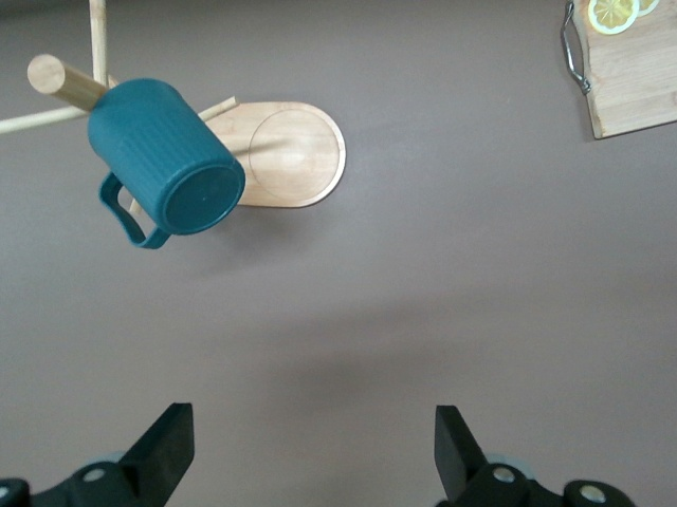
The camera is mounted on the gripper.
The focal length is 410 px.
Figure out whether the point at (224, 162) or the point at (330, 418) is nearer the camera.
Answer:
The closer one is the point at (224, 162).
The rack located at (66, 82) or the point at (104, 399): which one is nearer the camera?
Answer:
The rack located at (66, 82) is the nearer one.
Camera distance of the cup located at (169, 158)?
Answer:
Maybe 27.3 centimetres.
How far off is the point at (249, 426) from whoever took this picture?
Answer:
That's 57.2 centimetres.
What distance is the point at (176, 452) from the camera at?
Answer:
Around 13.6 centimetres.
